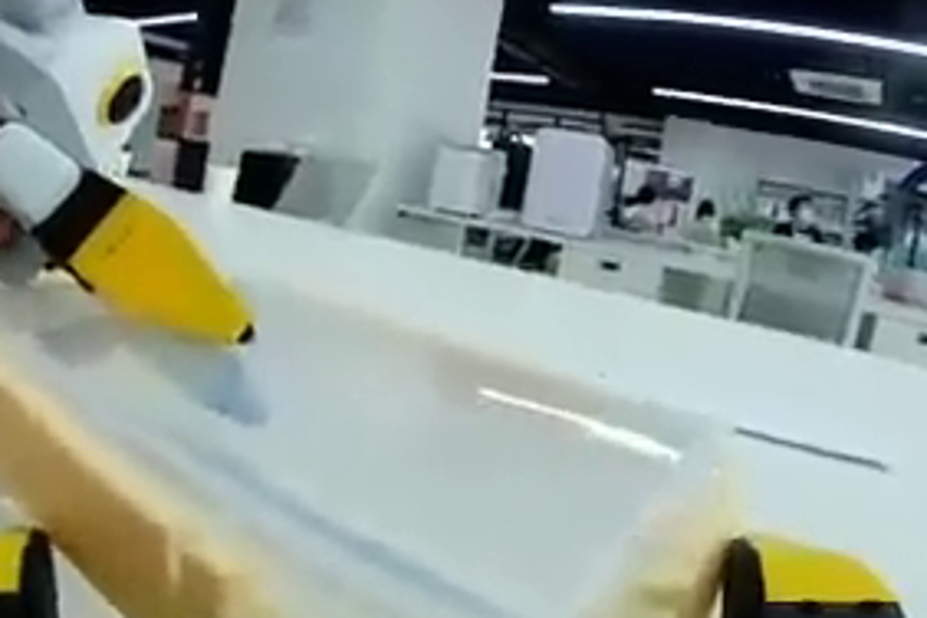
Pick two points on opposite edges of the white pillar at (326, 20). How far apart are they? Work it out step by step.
Physical span ≈ 139.2 cm
Edge pixels: (239, 2), (490, 55)
Span in pixels = √((490 - 239)² + (55 - 2)²) = 257 px
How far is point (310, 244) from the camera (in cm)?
106.4
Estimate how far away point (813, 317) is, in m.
1.888
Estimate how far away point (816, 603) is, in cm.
7.6
